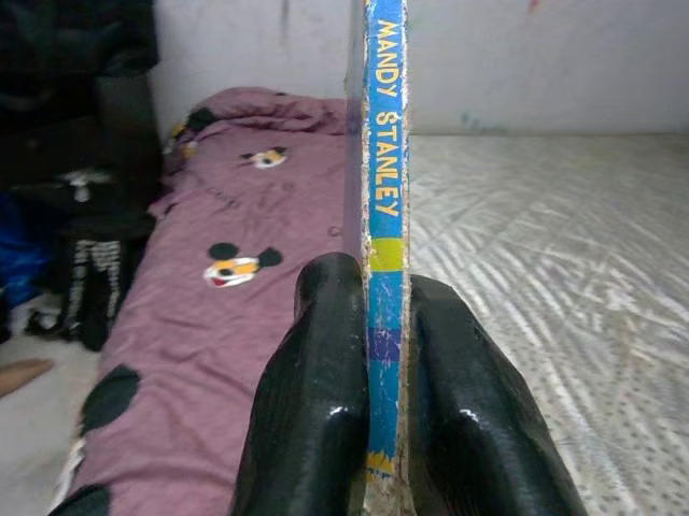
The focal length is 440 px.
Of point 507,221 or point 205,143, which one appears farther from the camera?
point 205,143

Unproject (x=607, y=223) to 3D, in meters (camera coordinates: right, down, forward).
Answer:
(0.573, -0.073, 0.952)

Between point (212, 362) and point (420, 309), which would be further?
point (212, 362)

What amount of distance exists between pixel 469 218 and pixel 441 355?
92.4 centimetres

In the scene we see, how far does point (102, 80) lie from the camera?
938 millimetres

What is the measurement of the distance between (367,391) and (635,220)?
3.667ft

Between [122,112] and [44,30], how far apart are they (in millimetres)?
225

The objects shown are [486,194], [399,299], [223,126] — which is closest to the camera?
[399,299]

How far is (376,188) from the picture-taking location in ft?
0.26

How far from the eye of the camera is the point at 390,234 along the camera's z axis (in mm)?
74

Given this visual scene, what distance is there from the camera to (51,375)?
1.04 meters

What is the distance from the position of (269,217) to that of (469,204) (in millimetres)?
458

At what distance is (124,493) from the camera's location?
41.3 cm

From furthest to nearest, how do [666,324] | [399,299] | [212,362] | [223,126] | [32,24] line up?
[223,126] → [32,24] → [666,324] → [212,362] → [399,299]

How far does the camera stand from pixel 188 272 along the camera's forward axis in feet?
2.42

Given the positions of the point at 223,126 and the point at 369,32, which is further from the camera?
the point at 223,126

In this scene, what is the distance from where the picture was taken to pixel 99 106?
36.94 inches

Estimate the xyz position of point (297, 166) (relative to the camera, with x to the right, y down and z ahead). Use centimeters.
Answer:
(-12.3, -22.4, 108.2)

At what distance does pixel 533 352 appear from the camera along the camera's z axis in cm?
61.5

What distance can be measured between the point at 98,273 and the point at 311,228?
57.3cm

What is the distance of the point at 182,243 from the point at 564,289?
687 millimetres

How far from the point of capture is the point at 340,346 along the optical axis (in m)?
0.06

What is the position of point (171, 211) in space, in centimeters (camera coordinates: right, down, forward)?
(-36.5, -9.4, 90.6)
